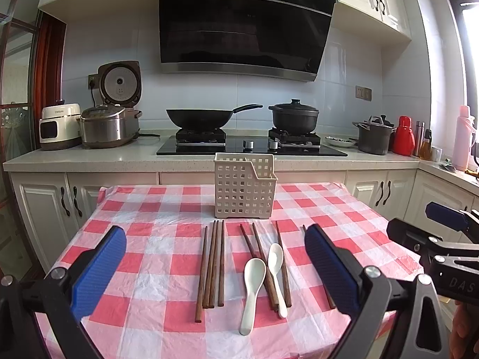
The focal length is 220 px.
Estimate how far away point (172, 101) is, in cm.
122.1
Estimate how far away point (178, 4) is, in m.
0.815
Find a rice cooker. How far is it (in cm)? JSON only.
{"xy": [60, 131], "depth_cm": 84.5}
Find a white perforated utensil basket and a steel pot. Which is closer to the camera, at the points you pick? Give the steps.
White perforated utensil basket: pixel (244, 178), depth ≈ 49.3 cm
Steel pot: pixel (293, 117), depth ≈ 92.0 cm
Depths: 49.3 < 92.0
Answer: white perforated utensil basket
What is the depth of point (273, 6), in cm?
83.4
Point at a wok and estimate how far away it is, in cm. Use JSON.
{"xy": [188, 119], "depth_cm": 88.2}
